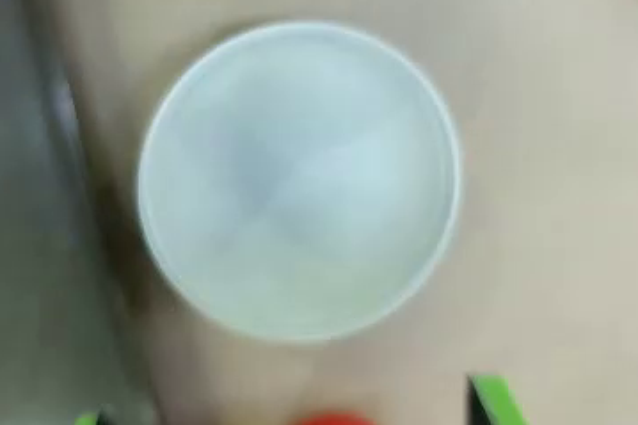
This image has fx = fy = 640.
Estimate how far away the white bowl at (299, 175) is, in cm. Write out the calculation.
Real size ~ 12.4 cm
Edges: (299, 22), (299, 342)
Apparent size = 342 - 22 = 320 px
Depth = focal length * real size / apparent size = 640 * 12.4 / 320 = 24.8 cm
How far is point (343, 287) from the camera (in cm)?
27.2
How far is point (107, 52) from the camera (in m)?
0.253
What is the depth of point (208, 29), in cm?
25.3
